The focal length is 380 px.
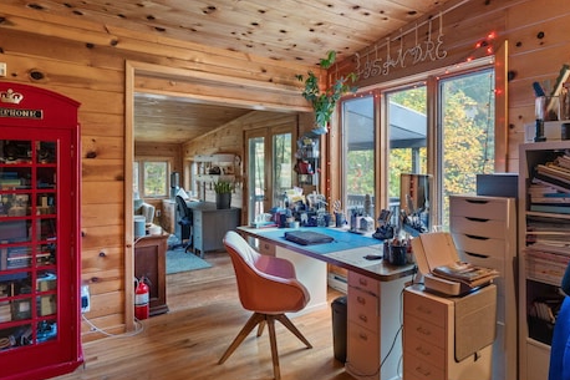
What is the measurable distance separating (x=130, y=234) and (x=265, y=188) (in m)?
2.64

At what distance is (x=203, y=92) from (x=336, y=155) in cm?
152

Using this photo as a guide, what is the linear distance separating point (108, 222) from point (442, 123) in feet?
9.01

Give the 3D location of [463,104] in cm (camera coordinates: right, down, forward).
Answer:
(140, -67, 280)

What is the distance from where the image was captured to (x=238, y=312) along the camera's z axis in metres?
3.64

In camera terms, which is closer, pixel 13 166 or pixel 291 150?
pixel 13 166

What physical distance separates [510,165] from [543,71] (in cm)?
61

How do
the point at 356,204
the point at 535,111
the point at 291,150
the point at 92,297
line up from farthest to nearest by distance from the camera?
1. the point at 291,150
2. the point at 356,204
3. the point at 92,297
4. the point at 535,111

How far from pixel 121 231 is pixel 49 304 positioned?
66 centimetres

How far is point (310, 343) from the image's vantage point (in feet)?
9.57

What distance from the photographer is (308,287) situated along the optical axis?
137 inches

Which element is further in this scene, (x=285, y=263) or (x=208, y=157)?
(x=208, y=157)

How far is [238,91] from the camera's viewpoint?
3.72m

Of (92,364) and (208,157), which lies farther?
(208,157)

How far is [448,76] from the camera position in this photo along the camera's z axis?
9.34 feet

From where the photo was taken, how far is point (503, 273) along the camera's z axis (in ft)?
6.35

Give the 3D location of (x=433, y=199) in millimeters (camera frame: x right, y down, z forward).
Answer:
(1238, 80, 3041)

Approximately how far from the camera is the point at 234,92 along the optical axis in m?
3.71

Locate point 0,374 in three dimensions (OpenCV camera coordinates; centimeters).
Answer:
(-169, 110, 259)

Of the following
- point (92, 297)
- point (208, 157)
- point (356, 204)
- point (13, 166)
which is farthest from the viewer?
point (208, 157)

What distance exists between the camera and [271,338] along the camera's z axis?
253 cm

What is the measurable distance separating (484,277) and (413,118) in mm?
1794

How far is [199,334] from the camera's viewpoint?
10.5 feet
